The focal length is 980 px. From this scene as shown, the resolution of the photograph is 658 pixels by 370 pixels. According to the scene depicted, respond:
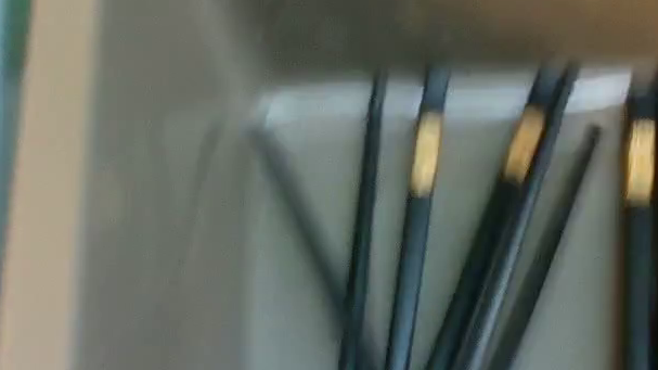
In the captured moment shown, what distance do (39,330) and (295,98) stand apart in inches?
4.85

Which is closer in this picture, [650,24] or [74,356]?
[74,356]

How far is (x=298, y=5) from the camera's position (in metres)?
0.25

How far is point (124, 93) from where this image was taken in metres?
0.20

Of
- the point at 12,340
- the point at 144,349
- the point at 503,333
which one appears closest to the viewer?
the point at 12,340

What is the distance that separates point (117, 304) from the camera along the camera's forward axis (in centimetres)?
18.6

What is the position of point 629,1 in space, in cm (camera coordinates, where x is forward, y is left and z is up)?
(24.9, -7.5, 4.6)

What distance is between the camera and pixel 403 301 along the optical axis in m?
0.24

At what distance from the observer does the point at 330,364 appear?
0.24m

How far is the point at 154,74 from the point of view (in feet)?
0.70

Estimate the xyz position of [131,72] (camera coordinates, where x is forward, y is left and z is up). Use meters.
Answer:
(0.202, 0.040, 0.023)

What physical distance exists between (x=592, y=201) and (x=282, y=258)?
8.1 centimetres

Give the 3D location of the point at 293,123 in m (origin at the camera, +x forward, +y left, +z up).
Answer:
(0.270, 0.010, 0.017)

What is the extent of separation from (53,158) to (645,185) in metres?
0.15

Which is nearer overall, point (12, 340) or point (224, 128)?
point (12, 340)

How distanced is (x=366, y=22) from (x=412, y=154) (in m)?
0.04

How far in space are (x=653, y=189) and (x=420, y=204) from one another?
5.9cm

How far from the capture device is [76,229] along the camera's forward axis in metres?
0.17

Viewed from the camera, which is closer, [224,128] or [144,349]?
[144,349]

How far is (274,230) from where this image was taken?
0.26 m

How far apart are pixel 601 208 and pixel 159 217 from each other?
4.50 inches

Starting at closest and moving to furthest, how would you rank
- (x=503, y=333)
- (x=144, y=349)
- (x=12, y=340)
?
(x=12, y=340) → (x=144, y=349) → (x=503, y=333)

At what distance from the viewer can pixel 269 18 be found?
25.5 cm
